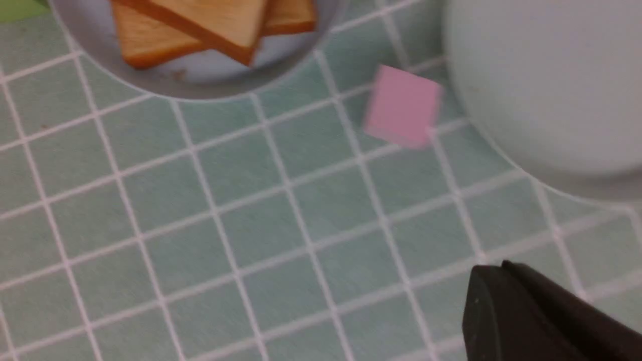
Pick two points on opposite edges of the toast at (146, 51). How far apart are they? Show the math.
Actual size ≈ 3.1 cm
Endpoints: (138, 69), (160, 22)
Size in pixels = sqrt((160 - 138)^2 + (69 - 22)^2) = 52 px
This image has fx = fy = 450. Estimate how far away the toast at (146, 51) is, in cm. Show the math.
Depth = focal length * actual size / size in pixels = 450 * 3.1 / 52 = 26.8 cm
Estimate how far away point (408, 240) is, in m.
0.277
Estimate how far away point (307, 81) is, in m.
0.285
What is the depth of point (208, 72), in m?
0.279
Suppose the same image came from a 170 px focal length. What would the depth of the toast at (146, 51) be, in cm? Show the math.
Depth = focal length * actual size / size in pixels = 170 * 3.1 / 52 = 10.1 cm
